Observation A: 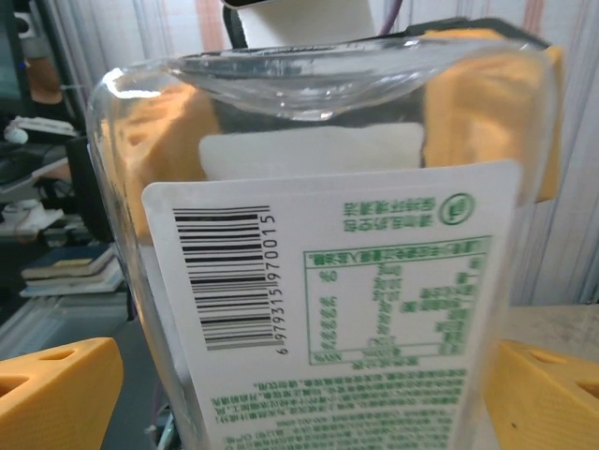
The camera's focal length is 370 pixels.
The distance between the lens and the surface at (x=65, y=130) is 643 millimetres.
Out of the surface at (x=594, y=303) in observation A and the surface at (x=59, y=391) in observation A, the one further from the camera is the surface at (x=594, y=303) in observation A.
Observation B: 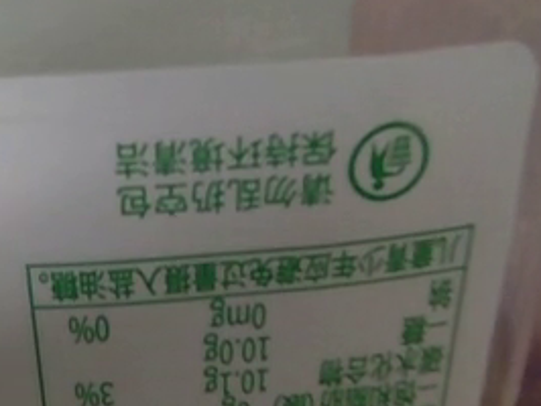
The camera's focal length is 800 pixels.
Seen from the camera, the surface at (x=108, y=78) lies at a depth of 48 millimetres.
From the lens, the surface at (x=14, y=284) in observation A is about 933 millimetres away.
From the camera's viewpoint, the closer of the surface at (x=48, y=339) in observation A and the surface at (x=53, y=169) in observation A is the surface at (x=53, y=169) in observation A.
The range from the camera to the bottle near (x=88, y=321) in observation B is 52 millimetres.
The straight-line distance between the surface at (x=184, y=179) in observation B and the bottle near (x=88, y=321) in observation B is 12 millimetres.
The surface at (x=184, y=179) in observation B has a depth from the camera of 51 millimetres.
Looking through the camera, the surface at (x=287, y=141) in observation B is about 51 millimetres away.
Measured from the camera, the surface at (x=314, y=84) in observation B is 51 millimetres away.
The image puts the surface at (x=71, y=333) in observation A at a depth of 784 millimetres.
